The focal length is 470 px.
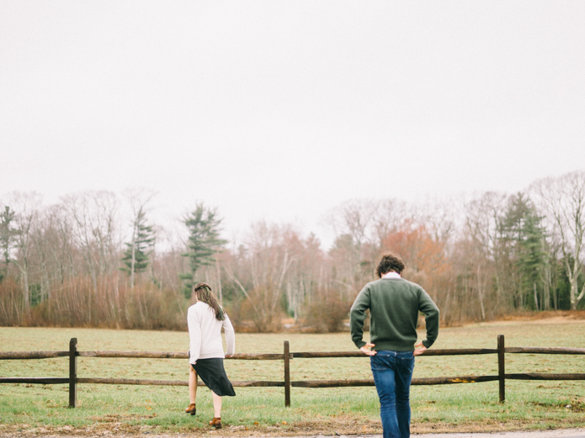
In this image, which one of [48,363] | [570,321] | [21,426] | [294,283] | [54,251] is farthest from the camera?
[294,283]

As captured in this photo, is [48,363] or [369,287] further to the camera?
[48,363]

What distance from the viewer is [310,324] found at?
158ft

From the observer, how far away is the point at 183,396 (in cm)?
1091

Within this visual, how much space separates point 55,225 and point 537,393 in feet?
171

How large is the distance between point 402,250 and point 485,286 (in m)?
9.61

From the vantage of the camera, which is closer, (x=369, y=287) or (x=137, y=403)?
(x=369, y=287)

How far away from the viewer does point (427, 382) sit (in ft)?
24.9

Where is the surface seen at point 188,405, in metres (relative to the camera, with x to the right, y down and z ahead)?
(-1.67, 3.01, 7.59)

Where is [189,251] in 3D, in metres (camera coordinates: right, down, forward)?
(-13.14, 4.22, 60.28)

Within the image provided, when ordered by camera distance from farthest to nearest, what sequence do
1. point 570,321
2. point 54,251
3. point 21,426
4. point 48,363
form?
1. point 54,251
2. point 570,321
3. point 48,363
4. point 21,426

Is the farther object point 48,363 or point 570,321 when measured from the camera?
point 570,321

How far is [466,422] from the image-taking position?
656 centimetres

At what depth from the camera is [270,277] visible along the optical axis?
5261cm

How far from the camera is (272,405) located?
803cm

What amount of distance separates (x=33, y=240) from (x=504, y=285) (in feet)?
169

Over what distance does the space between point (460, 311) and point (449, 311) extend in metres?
1.62

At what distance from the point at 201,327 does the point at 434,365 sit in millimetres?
14911

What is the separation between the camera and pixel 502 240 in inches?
2321

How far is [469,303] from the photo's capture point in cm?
4925

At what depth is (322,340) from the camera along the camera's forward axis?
38.0m

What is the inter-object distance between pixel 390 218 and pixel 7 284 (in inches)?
1926

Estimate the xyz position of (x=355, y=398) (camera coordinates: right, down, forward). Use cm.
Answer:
(116, 330, 871)
